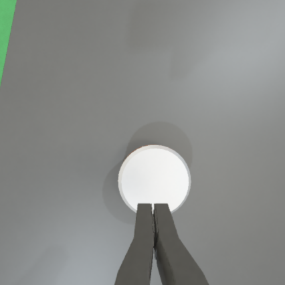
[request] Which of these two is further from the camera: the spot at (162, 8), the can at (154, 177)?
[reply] spot at (162, 8)
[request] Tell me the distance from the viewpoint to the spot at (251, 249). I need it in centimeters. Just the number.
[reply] 27.1
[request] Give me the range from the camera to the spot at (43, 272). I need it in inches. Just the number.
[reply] 10.0
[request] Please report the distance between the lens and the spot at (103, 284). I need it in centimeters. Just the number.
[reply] 25.9
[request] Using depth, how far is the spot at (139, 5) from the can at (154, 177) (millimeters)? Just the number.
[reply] 221
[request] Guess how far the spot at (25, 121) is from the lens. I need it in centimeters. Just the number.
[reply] 25.4
